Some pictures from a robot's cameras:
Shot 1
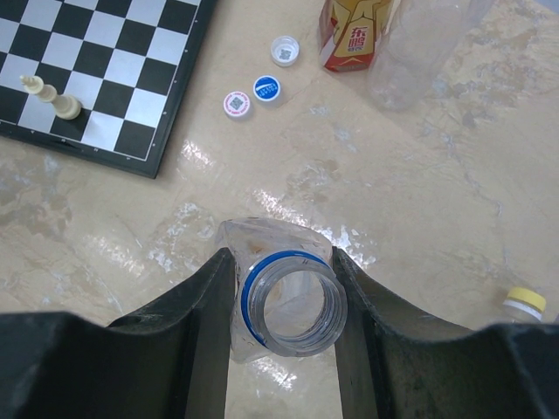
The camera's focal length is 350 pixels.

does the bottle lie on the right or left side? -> Right
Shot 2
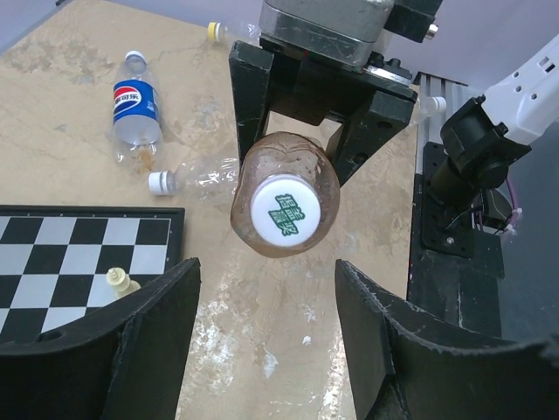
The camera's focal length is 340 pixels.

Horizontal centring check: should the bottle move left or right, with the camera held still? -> Right
